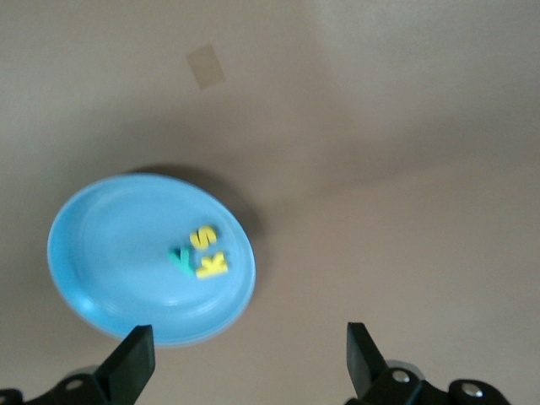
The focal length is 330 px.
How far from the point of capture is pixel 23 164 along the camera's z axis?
29.9 cm

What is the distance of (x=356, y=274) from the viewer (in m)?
0.363

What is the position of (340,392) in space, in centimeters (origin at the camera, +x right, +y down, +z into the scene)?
(9.2, 25.5, 44.3)

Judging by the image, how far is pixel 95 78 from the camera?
0.271 metres

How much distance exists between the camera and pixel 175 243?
1.094ft

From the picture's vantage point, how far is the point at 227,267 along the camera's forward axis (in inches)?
13.40

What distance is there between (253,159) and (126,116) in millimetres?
118

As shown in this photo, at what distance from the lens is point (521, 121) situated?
30.0 cm

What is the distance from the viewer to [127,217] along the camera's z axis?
31.9 centimetres

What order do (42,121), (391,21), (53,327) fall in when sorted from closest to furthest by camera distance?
(391,21) → (42,121) → (53,327)

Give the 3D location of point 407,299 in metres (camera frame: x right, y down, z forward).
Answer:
(0.157, 0.109, 0.380)

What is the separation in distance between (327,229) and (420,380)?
0.782ft

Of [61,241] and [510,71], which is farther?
[61,241]

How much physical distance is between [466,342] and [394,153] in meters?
0.280

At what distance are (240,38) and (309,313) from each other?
0.296 meters

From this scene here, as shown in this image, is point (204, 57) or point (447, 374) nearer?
point (204, 57)

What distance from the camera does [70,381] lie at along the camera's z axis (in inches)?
4.05
